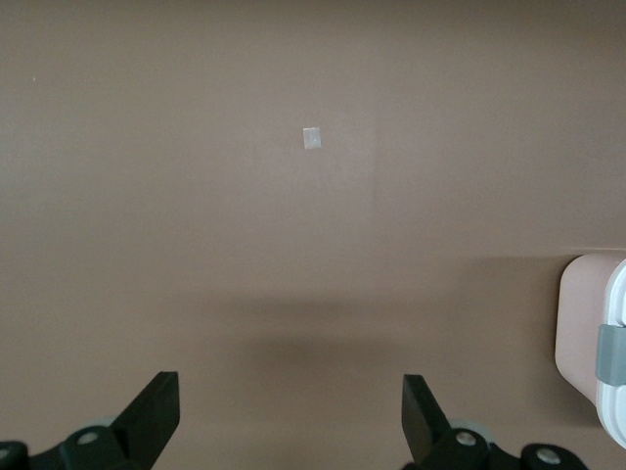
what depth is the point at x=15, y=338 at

23.0 inches

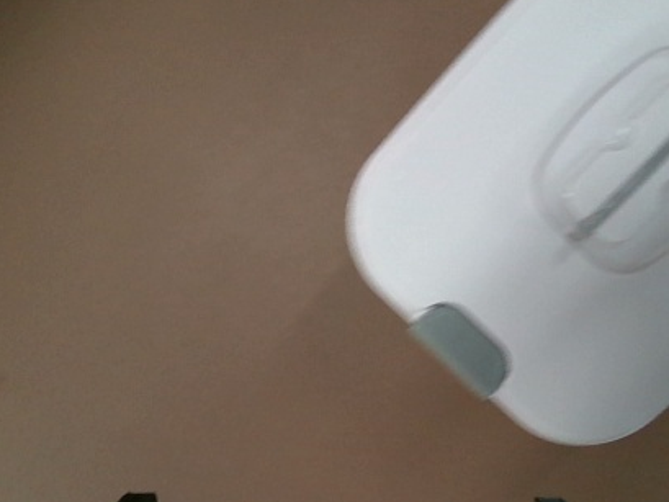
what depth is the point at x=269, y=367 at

21.6 inches

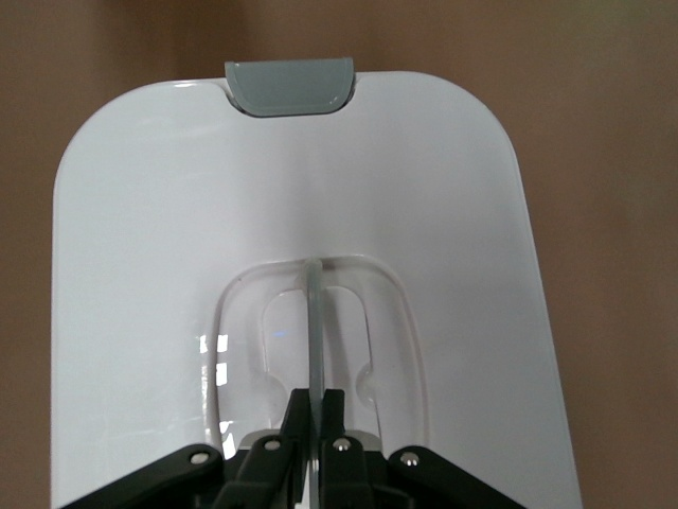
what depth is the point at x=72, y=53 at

14.1 inches

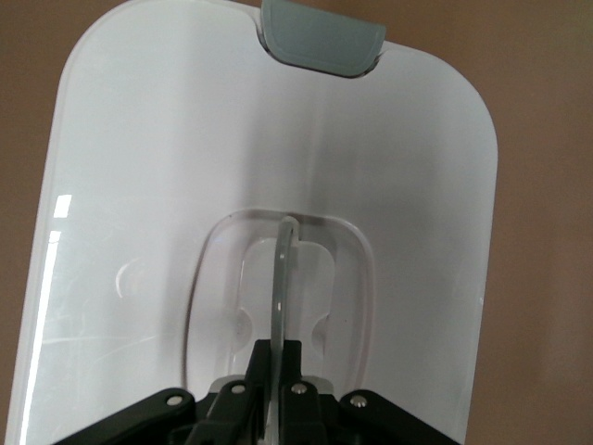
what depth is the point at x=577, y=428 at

15.4 inches

